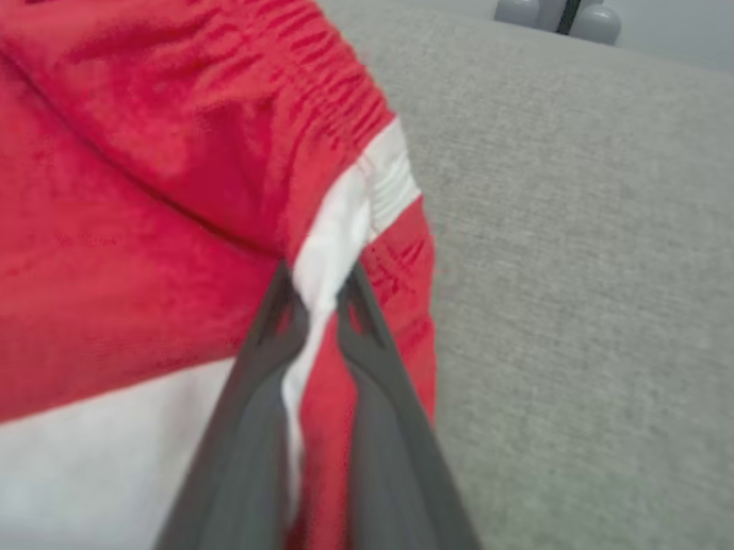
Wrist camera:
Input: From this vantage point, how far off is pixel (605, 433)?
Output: 12.0 centimeters
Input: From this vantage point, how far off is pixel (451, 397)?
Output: 12.2 centimeters
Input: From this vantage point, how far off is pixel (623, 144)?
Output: 18.3 centimeters
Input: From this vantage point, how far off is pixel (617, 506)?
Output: 11.1 centimeters
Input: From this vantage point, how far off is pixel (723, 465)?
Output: 11.7 centimeters
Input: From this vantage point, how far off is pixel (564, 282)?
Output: 14.3 centimeters
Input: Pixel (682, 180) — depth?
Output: 17.2 centimeters
